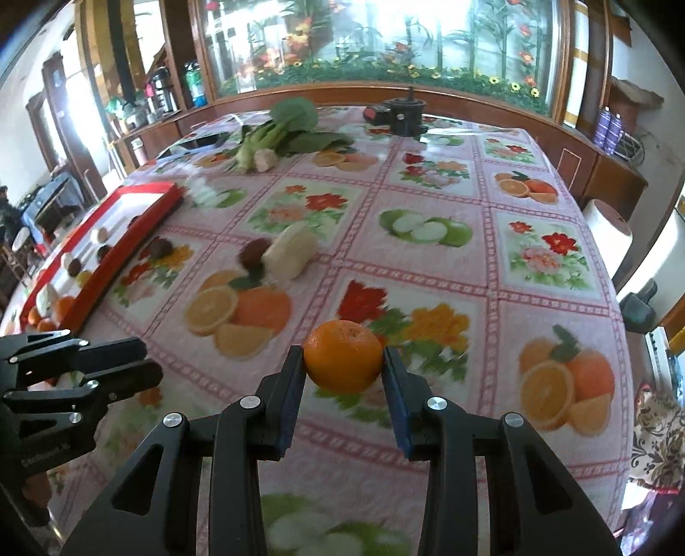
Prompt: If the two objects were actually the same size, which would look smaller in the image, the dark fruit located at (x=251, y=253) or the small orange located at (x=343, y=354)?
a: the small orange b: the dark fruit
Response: b: the dark fruit

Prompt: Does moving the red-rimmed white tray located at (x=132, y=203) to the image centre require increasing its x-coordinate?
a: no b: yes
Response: b: yes

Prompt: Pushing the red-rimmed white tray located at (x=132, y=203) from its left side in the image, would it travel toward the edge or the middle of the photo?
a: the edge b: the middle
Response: b: the middle

